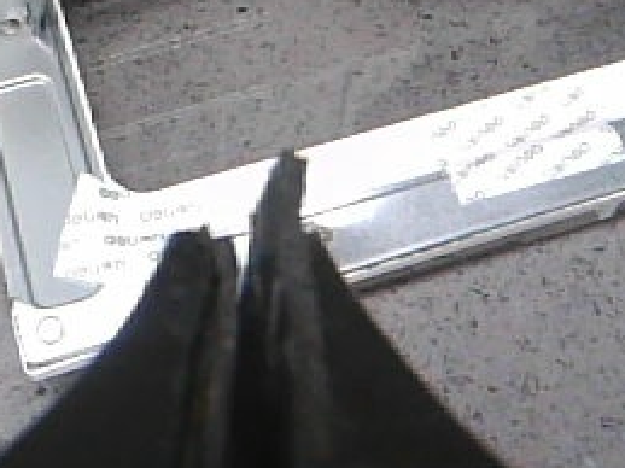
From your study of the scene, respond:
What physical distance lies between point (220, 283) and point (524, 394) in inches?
9.16

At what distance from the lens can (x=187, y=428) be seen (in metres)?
0.09

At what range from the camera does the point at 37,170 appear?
1.064 feet

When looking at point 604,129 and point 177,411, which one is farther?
point 604,129

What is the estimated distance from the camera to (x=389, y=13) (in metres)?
0.40

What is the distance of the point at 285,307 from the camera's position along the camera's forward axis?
0.11m

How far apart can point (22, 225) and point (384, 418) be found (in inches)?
9.66

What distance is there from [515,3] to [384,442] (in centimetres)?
33.5

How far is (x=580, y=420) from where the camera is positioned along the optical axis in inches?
13.15

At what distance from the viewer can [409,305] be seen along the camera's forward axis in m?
0.35

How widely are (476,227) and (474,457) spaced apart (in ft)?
0.79

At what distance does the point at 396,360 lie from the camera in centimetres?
9.7

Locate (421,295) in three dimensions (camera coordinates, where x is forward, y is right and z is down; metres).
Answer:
(0.350, 0.031, 0.017)

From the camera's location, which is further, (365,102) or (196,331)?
(365,102)

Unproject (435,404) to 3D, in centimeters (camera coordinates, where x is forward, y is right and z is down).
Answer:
(9.0, 0.9, 1.2)

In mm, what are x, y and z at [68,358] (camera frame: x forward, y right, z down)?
(303, -61, 31)

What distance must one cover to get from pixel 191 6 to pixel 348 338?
0.31 meters

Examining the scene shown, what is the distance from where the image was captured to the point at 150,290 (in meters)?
0.11

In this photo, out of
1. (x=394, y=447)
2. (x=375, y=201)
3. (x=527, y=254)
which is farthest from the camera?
(x=527, y=254)

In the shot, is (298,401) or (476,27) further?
(476,27)

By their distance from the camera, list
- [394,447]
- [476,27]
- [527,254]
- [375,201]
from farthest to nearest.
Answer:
[476,27], [527,254], [375,201], [394,447]

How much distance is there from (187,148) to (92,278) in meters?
0.07

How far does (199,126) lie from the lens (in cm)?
37.4
